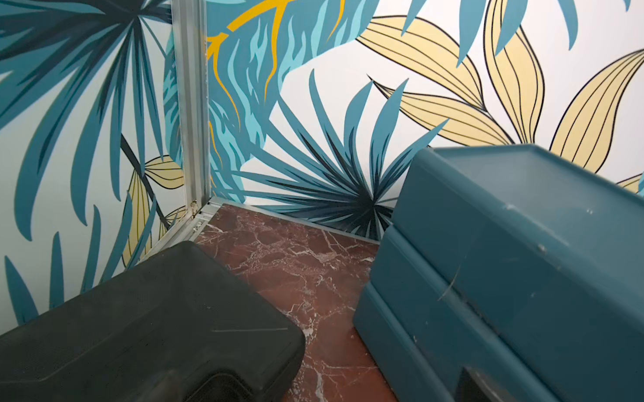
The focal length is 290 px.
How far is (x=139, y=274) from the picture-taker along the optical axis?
0.288 meters

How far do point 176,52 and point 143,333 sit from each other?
35.3cm

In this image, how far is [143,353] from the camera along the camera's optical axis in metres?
0.227

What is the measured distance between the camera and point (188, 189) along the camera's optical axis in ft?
1.742

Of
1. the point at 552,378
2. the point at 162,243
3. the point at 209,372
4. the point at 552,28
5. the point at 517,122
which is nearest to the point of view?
the point at 552,378

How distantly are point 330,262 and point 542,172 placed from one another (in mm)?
284

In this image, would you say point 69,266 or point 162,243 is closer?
point 69,266

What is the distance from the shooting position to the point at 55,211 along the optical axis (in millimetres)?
286

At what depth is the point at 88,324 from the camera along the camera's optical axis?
0.781 ft

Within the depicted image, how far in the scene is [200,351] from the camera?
0.781ft

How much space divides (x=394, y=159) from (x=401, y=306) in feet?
0.843

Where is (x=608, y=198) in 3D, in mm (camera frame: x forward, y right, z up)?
(255, 245, 2)

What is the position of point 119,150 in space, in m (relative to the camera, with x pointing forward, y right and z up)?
(0.356, -0.247, 0.057)

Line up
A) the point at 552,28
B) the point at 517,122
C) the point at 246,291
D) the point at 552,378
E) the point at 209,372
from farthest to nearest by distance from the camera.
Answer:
1. the point at 517,122
2. the point at 552,28
3. the point at 246,291
4. the point at 209,372
5. the point at 552,378

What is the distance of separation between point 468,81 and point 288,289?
36.4 cm

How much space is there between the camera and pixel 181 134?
0.480 metres

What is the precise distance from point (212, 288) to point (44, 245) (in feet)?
0.552

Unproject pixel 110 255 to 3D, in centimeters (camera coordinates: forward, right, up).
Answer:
(37.7, -27.8, -6.7)

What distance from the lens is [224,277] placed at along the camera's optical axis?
0.306 m

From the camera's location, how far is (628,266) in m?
0.172

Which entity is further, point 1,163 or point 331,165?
point 331,165

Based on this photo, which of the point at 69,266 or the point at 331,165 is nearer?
the point at 69,266

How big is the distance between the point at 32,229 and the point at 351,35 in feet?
1.354
